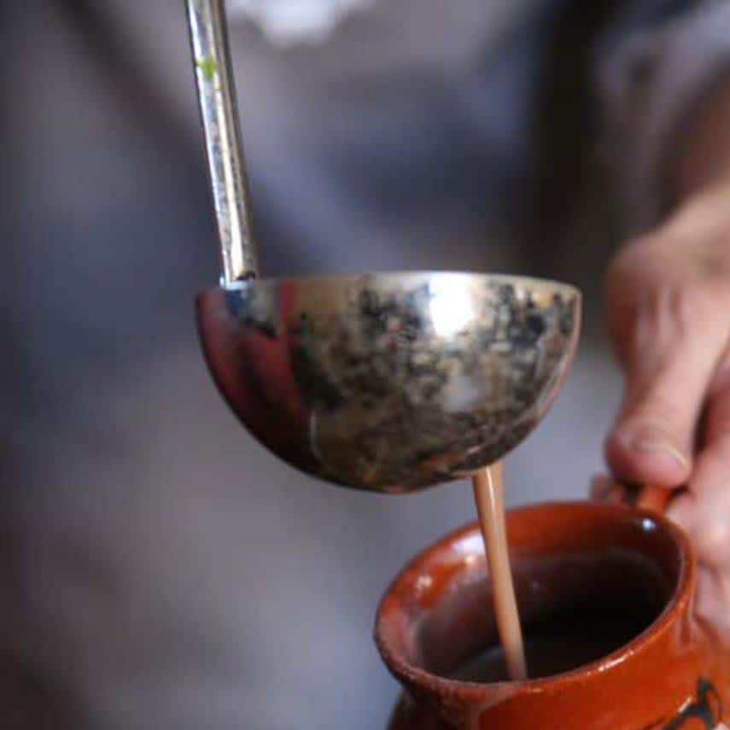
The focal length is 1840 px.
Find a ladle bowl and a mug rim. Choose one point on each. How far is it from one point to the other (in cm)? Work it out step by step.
Ladle bowl: pixel (390, 370), depth ~ 41.6 cm
Mug rim: pixel (546, 681), depth ~ 44.0 cm
Offset in the image plane ~ 8.1 cm
Depth offset = 44.0 - 41.6 = 2.4 cm
Total distance = sqrt(offset in the image plane**2 + depth offset**2) = sqrt(8.1**2 + 2.4**2) = 8.4 cm
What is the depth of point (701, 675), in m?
0.469
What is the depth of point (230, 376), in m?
0.429
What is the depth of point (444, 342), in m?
0.419
